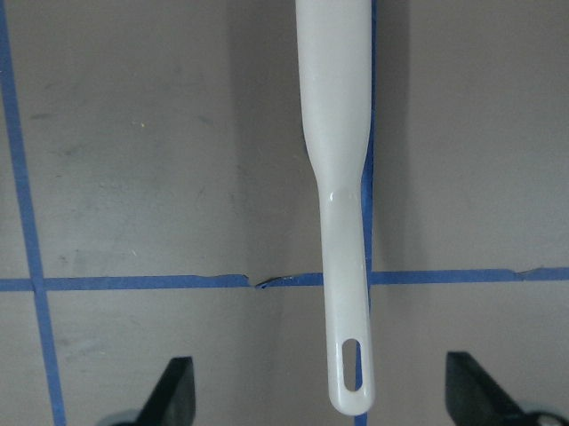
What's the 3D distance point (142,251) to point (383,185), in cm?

17.6

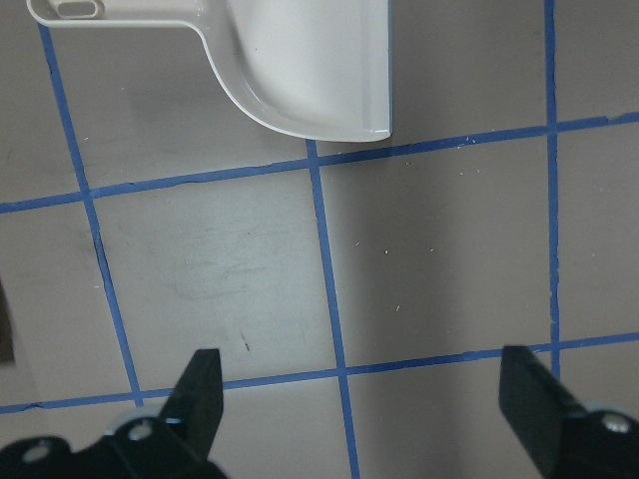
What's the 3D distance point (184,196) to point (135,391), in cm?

24.1

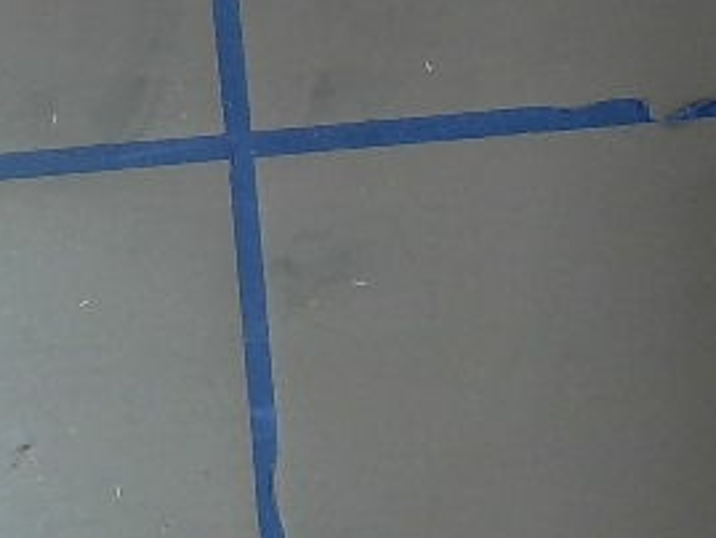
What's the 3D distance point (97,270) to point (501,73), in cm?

16.9

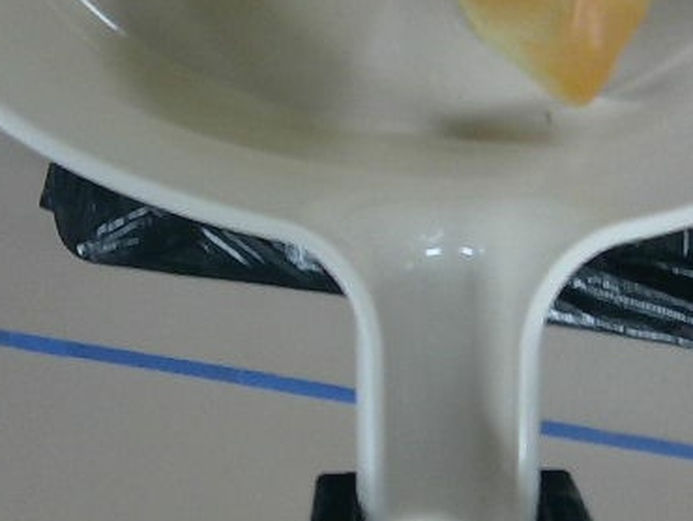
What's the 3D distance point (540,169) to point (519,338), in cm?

5.2

